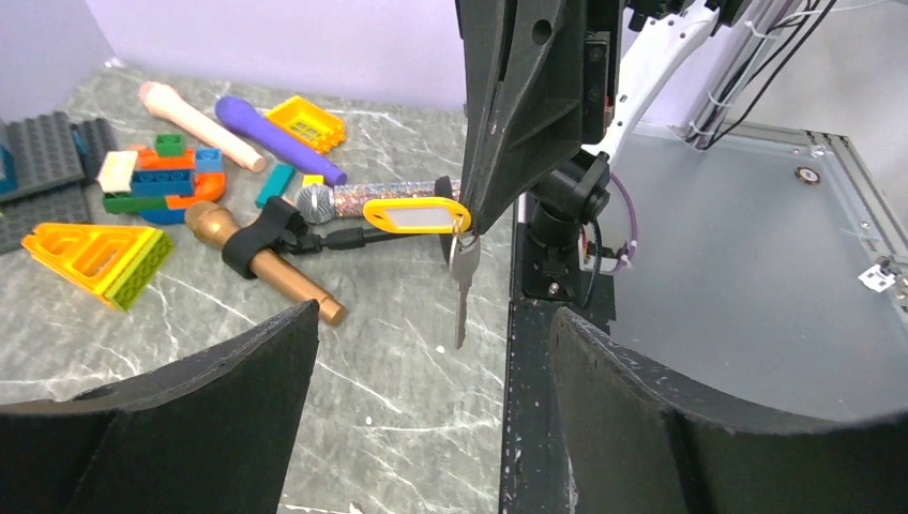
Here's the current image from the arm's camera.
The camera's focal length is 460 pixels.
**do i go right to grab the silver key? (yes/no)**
yes

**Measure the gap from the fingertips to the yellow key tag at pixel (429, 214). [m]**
0.05

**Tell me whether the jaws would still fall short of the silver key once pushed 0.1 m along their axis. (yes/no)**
no

